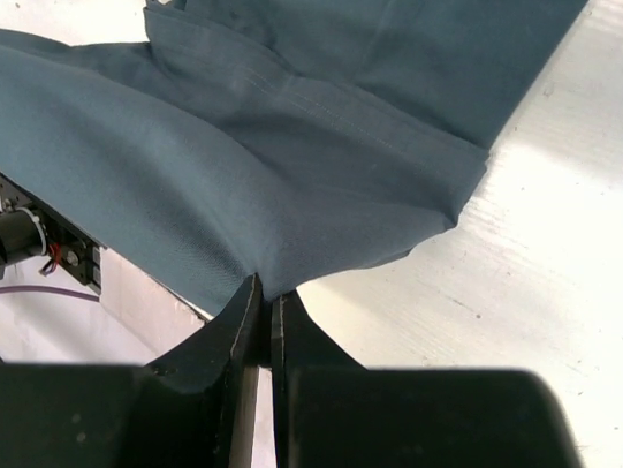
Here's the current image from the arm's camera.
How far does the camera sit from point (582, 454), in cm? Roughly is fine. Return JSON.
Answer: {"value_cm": 27}
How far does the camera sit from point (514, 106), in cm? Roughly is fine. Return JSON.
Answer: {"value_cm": 23}
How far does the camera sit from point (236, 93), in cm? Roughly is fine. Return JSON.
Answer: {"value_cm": 29}
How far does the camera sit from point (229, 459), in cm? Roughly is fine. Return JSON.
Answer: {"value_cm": 6}
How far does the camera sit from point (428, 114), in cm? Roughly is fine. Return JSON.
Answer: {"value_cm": 25}
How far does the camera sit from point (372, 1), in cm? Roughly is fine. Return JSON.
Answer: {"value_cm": 24}
